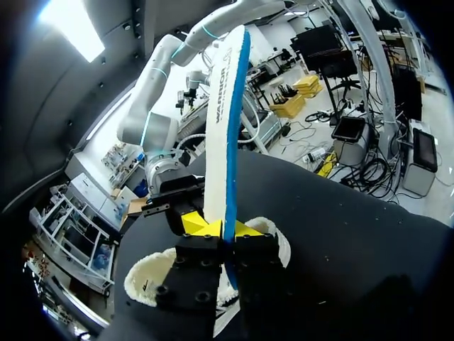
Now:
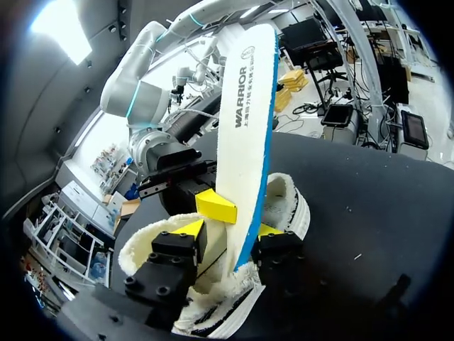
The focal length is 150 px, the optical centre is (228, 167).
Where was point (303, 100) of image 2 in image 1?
[316, 107]
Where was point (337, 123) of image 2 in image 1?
[347, 137]
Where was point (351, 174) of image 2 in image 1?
[340, 221]
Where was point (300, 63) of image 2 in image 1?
[315, 68]
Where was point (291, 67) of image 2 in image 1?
[306, 72]
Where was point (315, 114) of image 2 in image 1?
[327, 122]
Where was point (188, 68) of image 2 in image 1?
[201, 72]
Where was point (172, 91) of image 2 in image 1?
[185, 94]
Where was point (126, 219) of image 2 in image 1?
[133, 218]
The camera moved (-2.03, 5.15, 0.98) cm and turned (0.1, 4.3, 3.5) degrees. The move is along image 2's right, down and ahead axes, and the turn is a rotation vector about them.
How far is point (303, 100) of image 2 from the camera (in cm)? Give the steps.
In image 1: (316, 107)
Lens distortion: too large to triangulate
Depth by eye ≈ 182.2 cm
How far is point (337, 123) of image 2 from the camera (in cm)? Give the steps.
In image 1: (347, 137)
Lens distortion: too large to triangulate
Depth by eye ≈ 70.3 cm
